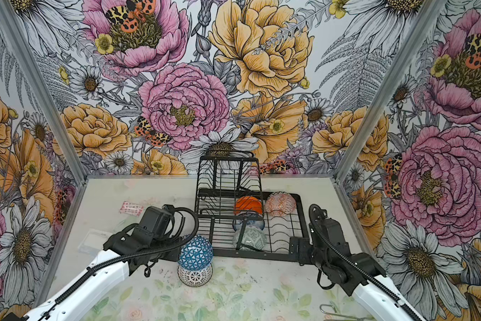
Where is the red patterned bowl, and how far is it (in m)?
(279, 202), 1.098 m
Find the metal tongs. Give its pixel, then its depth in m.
(321, 305), 0.868 m
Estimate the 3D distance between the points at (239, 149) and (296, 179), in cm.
31.7
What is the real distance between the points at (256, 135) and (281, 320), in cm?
69.8
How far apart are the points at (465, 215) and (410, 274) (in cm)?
26.6
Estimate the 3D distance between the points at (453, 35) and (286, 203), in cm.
66.6
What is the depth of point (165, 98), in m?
0.992
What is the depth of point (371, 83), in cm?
94.8
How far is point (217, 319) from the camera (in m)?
0.843
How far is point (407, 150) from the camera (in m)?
0.879
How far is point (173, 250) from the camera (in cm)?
71.4
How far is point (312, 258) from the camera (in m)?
0.679
